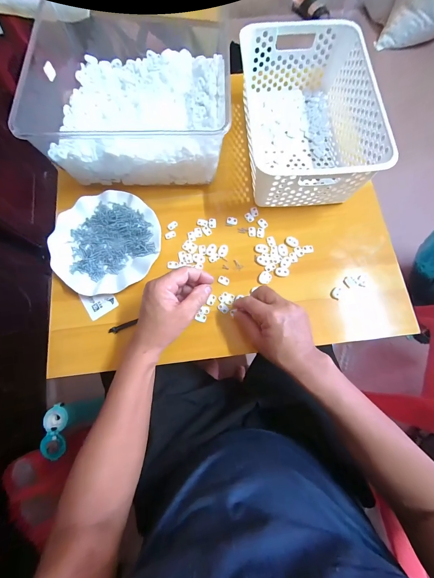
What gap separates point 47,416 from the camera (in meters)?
0.648

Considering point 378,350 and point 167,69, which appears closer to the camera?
point 167,69

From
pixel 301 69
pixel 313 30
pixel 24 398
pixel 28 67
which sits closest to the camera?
pixel 28 67

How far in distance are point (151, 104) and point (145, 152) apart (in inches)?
5.65

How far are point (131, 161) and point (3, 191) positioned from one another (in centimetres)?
57.9

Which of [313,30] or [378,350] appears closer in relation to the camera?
[313,30]

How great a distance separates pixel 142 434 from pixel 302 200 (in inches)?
17.19

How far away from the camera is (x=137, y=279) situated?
0.417 meters

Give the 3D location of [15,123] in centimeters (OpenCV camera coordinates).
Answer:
(-27.8, -22.8, 35.1)

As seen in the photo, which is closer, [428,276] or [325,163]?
[325,163]

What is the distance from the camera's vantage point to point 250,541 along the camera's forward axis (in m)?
0.228

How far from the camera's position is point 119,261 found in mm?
439

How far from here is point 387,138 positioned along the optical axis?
378 millimetres

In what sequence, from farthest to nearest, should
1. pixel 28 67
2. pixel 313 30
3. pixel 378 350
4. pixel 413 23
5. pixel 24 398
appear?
pixel 413 23 > pixel 378 350 > pixel 24 398 > pixel 313 30 > pixel 28 67

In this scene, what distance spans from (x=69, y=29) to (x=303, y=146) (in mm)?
475

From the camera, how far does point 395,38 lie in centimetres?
122.9

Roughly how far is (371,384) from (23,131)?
108.0cm

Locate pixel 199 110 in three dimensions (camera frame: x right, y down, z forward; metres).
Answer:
(-0.033, -0.333, 0.476)

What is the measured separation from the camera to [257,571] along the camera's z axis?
20.0cm

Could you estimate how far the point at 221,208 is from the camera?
1.547 ft

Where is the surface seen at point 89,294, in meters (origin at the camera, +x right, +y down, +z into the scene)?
(-0.205, 0.009, 0.410)

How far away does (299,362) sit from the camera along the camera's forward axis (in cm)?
32.9

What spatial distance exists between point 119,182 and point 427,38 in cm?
166.3
